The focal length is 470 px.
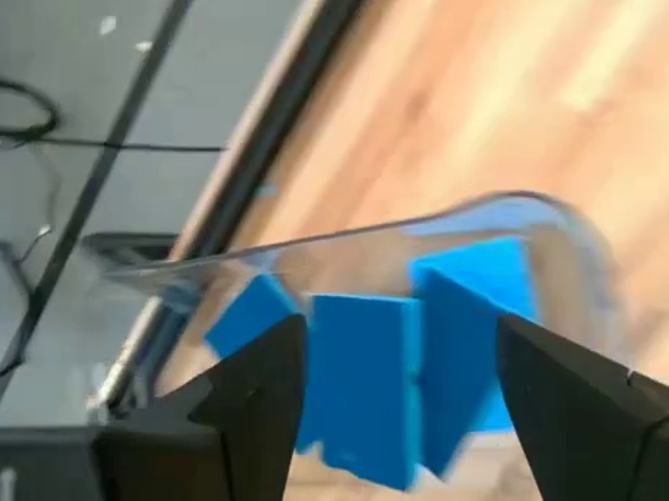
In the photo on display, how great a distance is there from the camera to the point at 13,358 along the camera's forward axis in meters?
1.710

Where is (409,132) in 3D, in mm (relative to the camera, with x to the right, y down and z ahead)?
(47, -73, 288)

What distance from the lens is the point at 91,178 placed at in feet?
5.159

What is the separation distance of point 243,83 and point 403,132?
3.833ft

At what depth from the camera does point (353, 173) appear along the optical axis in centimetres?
30.2

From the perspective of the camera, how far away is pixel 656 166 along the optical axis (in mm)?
235

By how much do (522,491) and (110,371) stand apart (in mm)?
284

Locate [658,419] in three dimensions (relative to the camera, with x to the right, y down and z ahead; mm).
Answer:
(43, 22, 58)

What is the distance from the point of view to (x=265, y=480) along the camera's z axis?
0.249ft

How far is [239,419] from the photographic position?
64mm

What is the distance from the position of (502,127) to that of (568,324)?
0.118 meters

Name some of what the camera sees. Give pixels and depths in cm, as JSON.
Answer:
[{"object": "sponges", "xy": [474, 305], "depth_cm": 23.7}]

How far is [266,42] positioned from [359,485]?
1270 mm

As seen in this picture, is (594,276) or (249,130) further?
(249,130)

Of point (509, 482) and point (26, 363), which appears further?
point (26, 363)

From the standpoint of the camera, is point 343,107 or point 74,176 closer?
point 343,107

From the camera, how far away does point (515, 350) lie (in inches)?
3.63

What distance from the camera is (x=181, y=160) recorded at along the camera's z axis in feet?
4.697
